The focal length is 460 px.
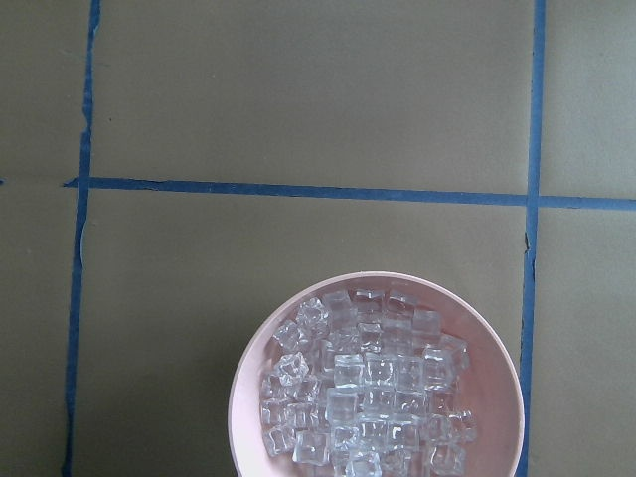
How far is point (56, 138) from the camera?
41.7cm

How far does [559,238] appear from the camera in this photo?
16.10 inches

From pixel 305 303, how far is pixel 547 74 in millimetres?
297

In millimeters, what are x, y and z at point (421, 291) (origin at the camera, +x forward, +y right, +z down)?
(333, 74, 40)

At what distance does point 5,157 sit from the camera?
418 millimetres

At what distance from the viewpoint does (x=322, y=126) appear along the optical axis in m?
0.414

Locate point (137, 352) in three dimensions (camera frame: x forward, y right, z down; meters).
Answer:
(0.414, -0.164, 0.104)

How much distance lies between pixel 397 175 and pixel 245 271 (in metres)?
0.162

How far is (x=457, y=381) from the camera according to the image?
362 mm

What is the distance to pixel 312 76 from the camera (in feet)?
1.360

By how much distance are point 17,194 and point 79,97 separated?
10.4 centimetres

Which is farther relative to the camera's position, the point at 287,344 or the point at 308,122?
the point at 308,122

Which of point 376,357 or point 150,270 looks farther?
point 150,270

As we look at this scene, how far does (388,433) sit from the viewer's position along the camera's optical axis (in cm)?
35.5

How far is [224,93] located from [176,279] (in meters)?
0.173

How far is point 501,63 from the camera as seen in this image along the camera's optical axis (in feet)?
1.351

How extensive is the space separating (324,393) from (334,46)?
299 mm

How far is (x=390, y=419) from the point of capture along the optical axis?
0.355 m

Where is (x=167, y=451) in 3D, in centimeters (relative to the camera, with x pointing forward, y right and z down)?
(41.2, -13.6, 19.3)

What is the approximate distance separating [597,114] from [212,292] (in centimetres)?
38.0
